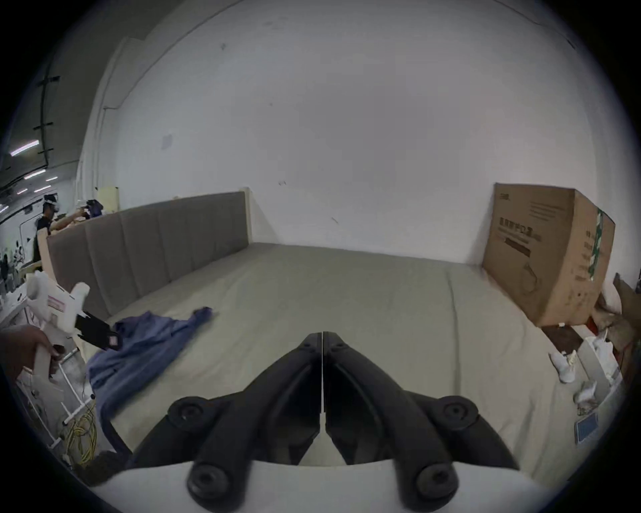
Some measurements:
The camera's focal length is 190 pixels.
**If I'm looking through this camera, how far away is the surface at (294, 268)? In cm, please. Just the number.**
84.1

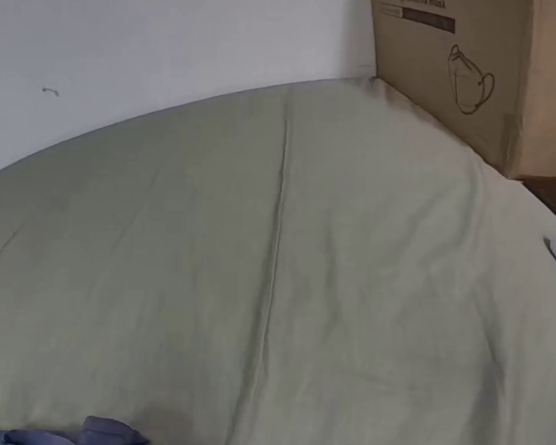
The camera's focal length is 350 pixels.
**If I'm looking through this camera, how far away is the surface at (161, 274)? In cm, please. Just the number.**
38.8

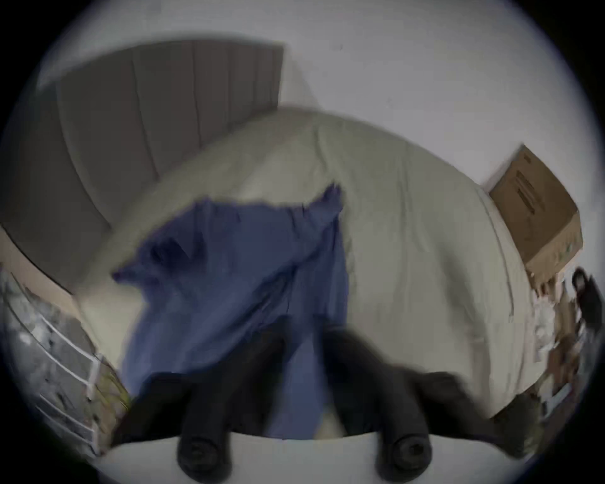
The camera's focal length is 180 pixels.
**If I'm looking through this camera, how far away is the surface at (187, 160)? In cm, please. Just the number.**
30.2

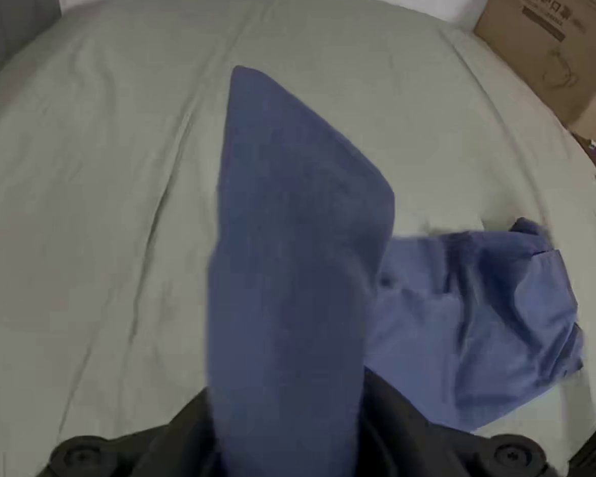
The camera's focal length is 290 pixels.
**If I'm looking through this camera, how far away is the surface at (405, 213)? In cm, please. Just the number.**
27.1

